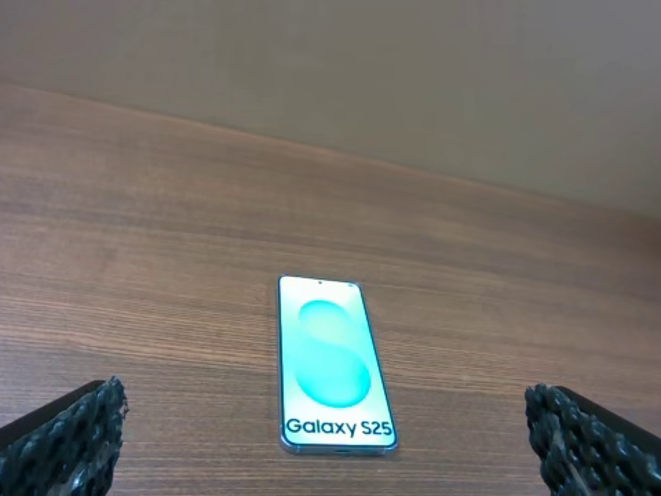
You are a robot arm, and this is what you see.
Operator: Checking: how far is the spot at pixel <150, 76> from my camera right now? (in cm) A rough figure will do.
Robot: 54 centimetres
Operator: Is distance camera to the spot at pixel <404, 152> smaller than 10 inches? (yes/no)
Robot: no
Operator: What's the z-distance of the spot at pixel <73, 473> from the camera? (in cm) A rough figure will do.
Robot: 8 centimetres
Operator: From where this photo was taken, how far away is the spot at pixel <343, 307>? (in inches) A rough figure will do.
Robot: 14 inches
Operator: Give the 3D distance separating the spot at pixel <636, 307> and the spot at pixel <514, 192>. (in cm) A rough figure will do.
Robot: 24 centimetres
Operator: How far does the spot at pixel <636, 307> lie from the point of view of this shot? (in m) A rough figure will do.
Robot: 0.48 metres
